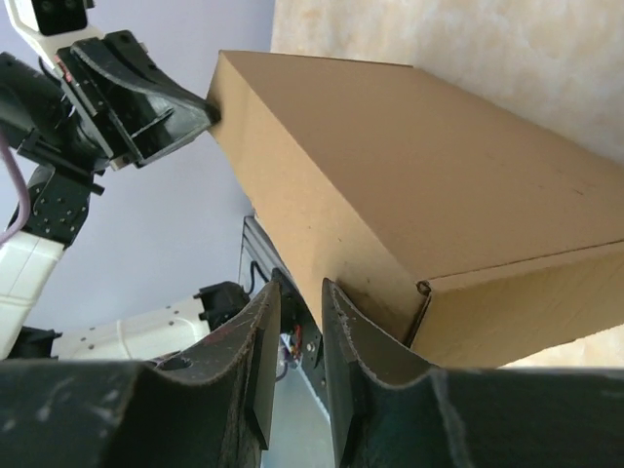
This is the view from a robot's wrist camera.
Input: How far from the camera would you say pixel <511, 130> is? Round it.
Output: approximately 24 cm
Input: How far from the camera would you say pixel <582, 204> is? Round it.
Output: approximately 17 cm
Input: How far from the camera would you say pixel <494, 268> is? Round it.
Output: approximately 12 cm
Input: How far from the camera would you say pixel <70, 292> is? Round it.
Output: approximately 77 cm
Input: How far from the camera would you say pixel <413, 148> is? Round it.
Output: approximately 19 cm
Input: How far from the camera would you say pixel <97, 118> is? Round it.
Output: approximately 30 cm
